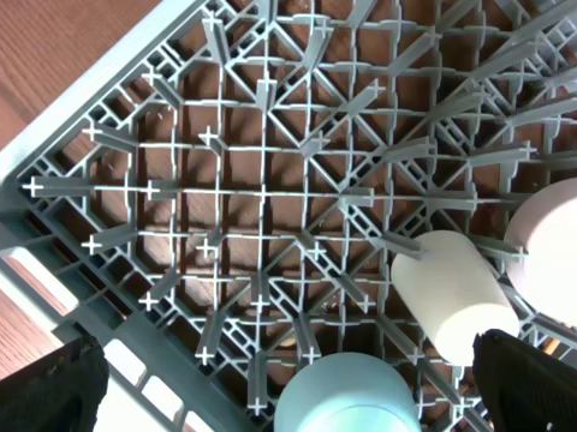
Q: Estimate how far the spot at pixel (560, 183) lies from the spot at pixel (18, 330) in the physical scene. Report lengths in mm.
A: 475 millimetres
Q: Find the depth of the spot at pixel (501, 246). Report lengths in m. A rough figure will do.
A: 0.30 metres
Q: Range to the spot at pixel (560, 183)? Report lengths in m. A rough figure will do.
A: 0.30 metres
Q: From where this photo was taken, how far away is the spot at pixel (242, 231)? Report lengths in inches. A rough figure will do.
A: 14 inches
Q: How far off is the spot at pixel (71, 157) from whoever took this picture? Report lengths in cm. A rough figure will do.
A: 33 centimetres
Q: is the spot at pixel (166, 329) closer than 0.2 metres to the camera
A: nope
